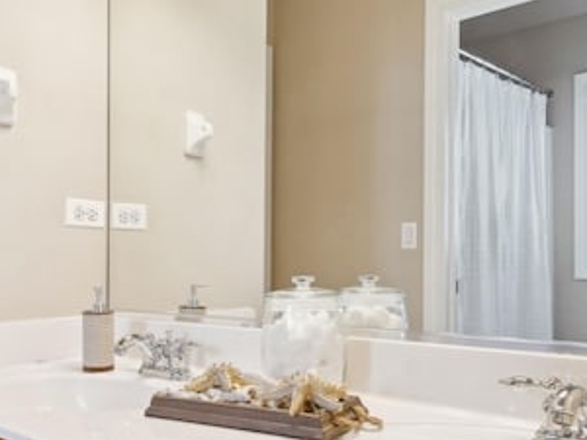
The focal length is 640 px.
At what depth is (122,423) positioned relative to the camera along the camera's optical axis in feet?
3.05

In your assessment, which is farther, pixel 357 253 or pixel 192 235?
pixel 192 235

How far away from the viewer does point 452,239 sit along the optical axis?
114 centimetres

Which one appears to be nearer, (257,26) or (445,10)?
(445,10)

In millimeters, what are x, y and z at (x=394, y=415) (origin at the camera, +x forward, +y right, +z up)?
(969, 153, -301)

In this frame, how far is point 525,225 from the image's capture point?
1.06 meters

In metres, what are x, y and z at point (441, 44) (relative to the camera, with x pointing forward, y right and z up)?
(1.20, 0.26, 0.31)

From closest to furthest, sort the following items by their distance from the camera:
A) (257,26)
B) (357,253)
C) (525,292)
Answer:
(525,292), (357,253), (257,26)

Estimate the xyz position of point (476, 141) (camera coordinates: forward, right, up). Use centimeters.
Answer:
(114, 31, 13)

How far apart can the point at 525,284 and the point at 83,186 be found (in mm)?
1109

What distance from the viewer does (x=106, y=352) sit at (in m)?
1.38

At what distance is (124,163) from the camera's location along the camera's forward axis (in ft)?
5.57

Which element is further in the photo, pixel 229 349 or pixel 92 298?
pixel 92 298

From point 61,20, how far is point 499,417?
1.36 meters

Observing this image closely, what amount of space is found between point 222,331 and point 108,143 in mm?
664

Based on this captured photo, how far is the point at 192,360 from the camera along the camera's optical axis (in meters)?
1.38

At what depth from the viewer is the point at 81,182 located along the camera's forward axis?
1632mm

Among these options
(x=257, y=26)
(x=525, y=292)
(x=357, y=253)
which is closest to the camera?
(x=525, y=292)

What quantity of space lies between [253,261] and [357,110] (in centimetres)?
40

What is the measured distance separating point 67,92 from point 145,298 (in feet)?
1.83

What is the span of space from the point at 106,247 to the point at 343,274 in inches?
28.8

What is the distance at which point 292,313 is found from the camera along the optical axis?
3.78 ft

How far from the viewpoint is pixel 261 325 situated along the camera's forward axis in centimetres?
136
